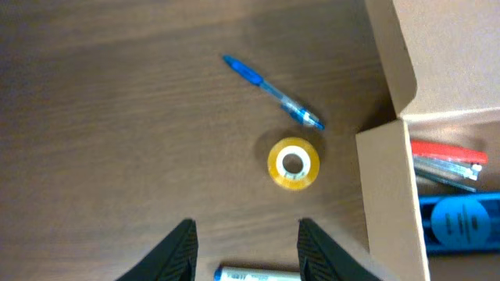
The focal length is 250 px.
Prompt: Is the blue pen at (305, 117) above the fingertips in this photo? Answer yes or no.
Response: Yes.

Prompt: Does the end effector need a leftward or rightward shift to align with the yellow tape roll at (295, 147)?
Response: Right!

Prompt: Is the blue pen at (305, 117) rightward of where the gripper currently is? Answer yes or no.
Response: yes

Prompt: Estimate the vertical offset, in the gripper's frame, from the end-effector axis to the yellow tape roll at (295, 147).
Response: Go 54 millimetres down.

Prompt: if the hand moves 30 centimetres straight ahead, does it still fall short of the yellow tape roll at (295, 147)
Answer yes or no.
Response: no

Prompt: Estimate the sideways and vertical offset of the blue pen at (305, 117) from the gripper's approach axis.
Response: It's 61 millimetres right and 30 millimetres down in the gripper's frame.

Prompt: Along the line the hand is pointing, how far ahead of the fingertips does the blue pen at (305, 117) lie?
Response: That'd be 198 millimetres.

